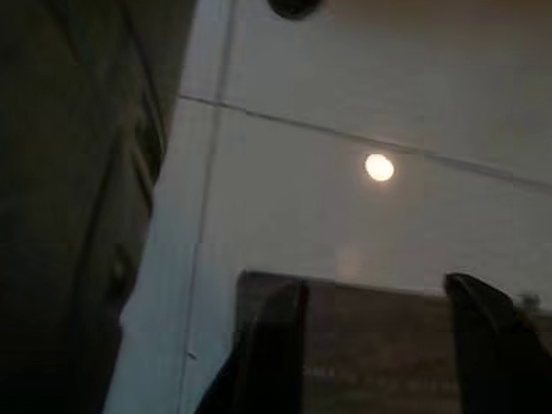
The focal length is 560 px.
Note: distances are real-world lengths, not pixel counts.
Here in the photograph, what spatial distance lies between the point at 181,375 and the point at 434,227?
0.44 meters

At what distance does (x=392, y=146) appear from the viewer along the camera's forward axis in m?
0.61

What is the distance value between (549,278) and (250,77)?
435 mm

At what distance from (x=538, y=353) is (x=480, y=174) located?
0.57 meters

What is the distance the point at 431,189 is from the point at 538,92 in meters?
0.15

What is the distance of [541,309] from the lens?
69.6 cm

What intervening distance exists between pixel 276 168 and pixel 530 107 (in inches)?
11.13

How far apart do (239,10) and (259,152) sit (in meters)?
0.15

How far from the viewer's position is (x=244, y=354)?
0.274 feet

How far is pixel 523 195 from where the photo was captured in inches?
24.28

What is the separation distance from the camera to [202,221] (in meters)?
0.70

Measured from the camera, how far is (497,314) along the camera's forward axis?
0.09 meters

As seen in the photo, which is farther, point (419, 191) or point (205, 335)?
point (205, 335)

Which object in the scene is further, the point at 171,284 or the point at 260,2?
the point at 171,284

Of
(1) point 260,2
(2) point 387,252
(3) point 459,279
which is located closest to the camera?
(3) point 459,279

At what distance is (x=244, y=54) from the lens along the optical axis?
1.908 feet

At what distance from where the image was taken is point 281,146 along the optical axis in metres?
0.63

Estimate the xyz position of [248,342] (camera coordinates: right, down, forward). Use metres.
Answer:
(-0.004, 0.020, 0.086)

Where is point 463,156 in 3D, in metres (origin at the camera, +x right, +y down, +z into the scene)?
(0.206, -0.056, 0.603)

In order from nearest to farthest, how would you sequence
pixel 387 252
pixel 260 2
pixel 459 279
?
pixel 459 279, pixel 260 2, pixel 387 252

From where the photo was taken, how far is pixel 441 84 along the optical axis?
563 millimetres

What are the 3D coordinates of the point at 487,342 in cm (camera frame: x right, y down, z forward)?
(3.3, 2.1, 8.5)

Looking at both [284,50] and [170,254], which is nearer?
[284,50]
